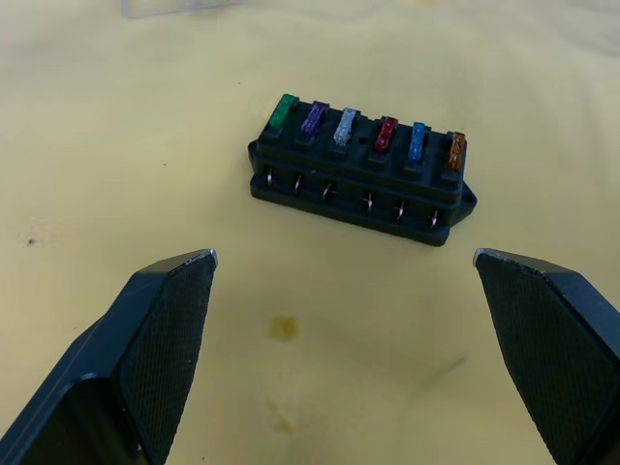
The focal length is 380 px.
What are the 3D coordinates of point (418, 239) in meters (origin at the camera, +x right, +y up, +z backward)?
(0.048, -0.005, -0.169)

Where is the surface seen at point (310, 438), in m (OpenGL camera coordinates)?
(0.000, -0.070, -0.126)

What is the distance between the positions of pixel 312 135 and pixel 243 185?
47mm

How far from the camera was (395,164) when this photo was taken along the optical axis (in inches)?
6.34

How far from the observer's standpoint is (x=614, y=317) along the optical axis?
63mm

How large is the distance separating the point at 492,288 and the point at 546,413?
3.0cm

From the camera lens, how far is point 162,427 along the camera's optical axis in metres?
0.069

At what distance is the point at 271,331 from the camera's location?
146 millimetres

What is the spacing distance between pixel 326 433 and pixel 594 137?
0.211m

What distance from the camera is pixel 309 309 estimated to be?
15.3 cm

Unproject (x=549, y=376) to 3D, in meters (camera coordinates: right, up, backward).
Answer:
(0.045, -0.028, -0.071)

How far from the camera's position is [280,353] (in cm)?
14.1

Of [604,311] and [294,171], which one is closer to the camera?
[604,311]

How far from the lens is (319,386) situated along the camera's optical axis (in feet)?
0.445

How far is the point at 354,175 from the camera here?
0.535ft

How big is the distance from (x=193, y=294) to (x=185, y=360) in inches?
0.56

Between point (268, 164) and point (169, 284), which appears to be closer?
point (169, 284)

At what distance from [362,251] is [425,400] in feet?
0.220

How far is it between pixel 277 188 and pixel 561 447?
0.137 m

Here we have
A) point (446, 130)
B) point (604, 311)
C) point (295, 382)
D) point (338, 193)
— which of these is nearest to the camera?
point (604, 311)

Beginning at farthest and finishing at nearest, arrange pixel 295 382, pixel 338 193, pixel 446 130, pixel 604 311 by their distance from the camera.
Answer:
pixel 446 130, pixel 338 193, pixel 295 382, pixel 604 311

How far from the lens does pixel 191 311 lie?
0.083m

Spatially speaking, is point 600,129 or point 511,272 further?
point 600,129
